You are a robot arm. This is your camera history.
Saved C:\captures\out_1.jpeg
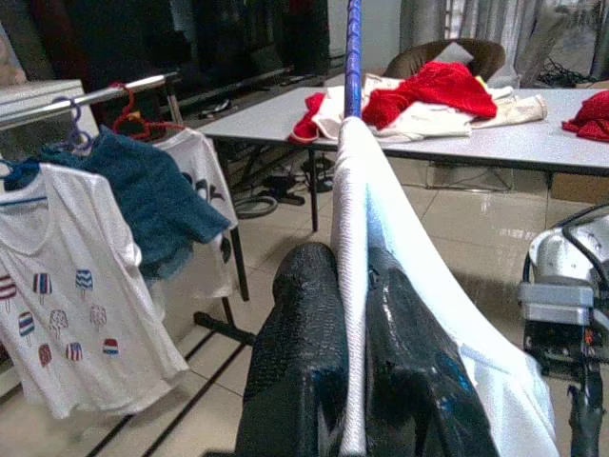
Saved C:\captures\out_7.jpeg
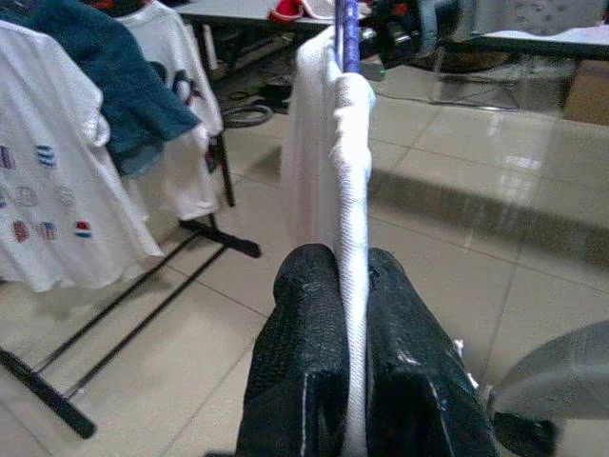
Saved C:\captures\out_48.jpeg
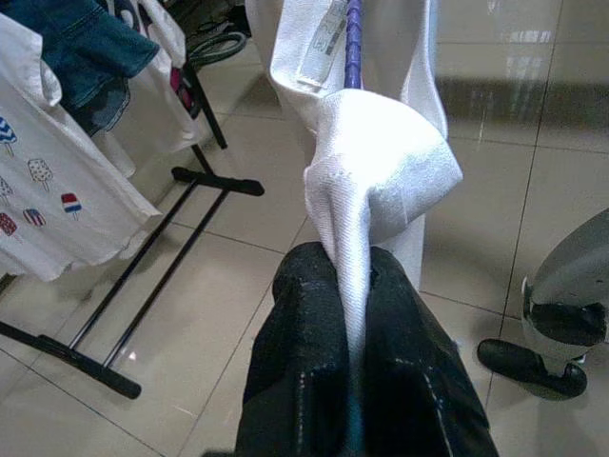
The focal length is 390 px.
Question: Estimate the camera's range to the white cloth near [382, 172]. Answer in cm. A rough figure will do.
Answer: 8 cm

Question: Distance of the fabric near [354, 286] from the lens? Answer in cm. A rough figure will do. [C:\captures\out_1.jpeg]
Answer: 7 cm

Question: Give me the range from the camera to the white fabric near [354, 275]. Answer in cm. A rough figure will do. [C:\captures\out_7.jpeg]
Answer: 7 cm

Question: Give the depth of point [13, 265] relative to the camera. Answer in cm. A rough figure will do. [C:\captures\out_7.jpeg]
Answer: 87 cm

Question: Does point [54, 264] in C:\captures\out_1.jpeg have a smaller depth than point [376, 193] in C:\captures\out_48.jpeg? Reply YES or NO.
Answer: NO

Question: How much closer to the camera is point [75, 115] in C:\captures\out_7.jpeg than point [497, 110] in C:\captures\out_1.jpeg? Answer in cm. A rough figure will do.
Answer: 28 cm

